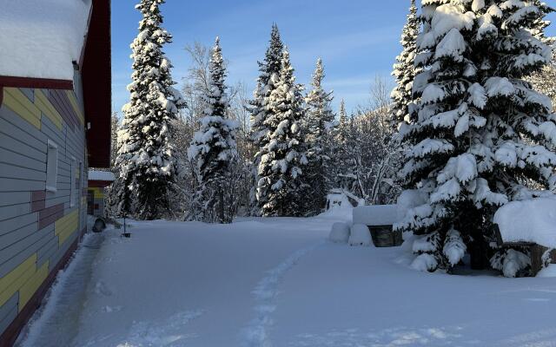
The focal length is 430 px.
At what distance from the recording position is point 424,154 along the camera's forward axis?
962cm

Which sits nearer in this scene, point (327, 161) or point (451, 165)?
point (451, 165)

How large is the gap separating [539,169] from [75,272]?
34.9ft

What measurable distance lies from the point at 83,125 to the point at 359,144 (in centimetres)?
2343

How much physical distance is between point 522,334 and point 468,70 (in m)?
6.54

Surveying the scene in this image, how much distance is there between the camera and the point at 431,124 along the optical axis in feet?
32.3

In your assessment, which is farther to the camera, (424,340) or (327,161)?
(327,161)

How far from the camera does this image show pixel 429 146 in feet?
31.4

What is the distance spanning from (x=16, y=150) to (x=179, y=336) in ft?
11.1

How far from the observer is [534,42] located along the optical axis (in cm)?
941

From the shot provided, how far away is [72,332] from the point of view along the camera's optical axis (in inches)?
230

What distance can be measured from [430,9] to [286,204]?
72.5 ft

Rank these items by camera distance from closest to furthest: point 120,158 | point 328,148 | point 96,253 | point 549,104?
1. point 549,104
2. point 96,253
3. point 120,158
4. point 328,148

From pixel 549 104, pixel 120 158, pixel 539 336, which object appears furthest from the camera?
pixel 120 158

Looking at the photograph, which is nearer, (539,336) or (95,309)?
(539,336)

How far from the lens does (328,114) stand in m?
45.2

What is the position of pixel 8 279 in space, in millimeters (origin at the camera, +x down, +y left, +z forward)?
(1386, 3513, 5555)

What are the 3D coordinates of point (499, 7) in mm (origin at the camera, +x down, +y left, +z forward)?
(-3709, -4929, 9508)

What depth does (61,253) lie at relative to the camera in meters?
9.91

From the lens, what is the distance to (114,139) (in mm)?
61500

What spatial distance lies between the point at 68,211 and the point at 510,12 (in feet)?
39.0

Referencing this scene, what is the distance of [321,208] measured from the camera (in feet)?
135

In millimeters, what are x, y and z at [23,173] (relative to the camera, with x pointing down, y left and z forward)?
(-6, 3697, 6184)
